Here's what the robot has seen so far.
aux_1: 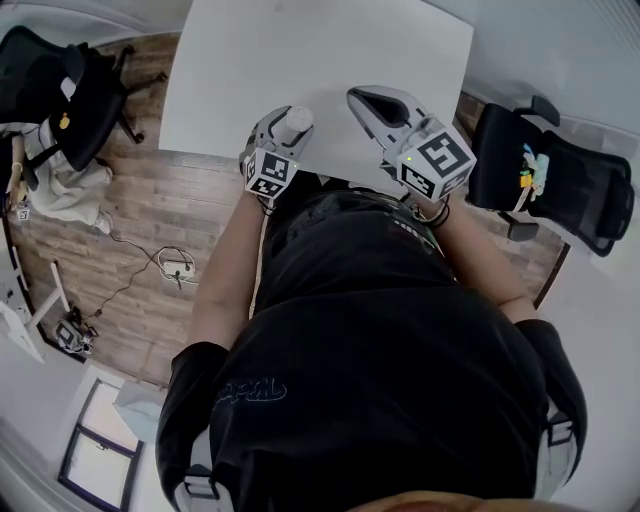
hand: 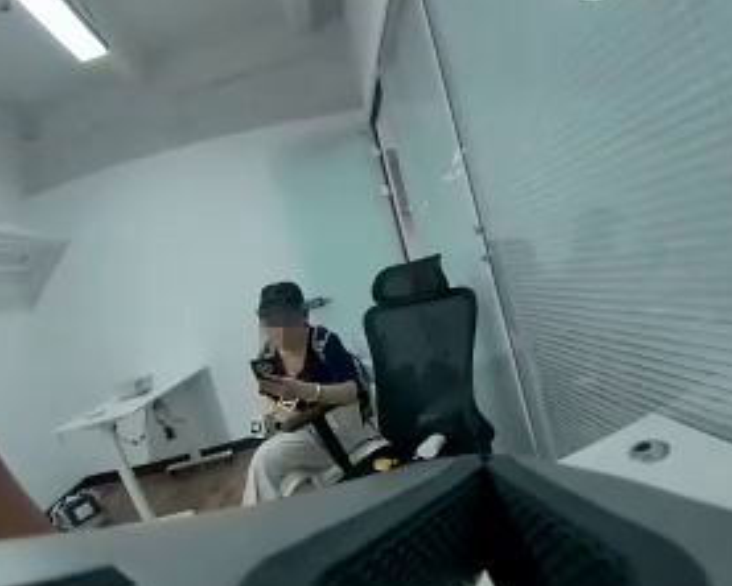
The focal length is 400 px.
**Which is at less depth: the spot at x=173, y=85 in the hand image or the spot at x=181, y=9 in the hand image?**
The spot at x=181, y=9 in the hand image

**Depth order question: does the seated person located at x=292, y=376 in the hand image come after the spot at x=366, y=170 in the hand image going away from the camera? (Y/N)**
N

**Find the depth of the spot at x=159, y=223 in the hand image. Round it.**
3.2 metres

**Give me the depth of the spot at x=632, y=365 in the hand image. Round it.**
0.6 metres

